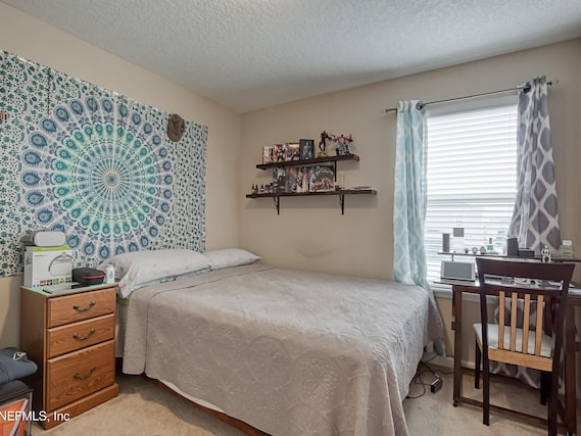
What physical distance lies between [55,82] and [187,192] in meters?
1.39

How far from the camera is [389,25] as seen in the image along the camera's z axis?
2.10 metres

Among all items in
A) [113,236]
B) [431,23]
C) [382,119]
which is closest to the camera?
[431,23]

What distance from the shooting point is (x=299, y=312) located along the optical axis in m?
1.76

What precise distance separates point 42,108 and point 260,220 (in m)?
2.28

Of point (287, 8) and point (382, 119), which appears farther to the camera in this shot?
point (382, 119)

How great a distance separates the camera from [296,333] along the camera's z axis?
1483mm

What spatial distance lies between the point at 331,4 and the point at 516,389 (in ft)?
9.92

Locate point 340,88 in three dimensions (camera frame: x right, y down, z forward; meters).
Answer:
(0.52, -1.36, 3.13)

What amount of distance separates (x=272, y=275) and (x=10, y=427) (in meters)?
1.95

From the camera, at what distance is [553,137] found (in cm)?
229

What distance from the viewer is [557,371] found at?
167 centimetres

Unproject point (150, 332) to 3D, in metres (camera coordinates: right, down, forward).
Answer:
(-0.97, 0.79, 2.02)

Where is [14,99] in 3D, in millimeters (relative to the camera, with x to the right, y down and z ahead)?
(-1831, -785, 1917)

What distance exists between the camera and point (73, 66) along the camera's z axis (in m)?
2.22

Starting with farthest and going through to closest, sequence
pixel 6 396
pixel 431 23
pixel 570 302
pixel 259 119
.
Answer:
1. pixel 259 119
2. pixel 431 23
3. pixel 570 302
4. pixel 6 396

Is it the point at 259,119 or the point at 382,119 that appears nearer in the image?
the point at 382,119

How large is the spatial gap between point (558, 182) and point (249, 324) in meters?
2.48

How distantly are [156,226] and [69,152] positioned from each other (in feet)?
3.08

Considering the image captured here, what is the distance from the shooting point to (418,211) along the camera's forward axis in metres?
2.64

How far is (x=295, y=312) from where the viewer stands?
1.75 m

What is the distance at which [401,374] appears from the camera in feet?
5.08

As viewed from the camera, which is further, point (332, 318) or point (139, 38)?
point (139, 38)
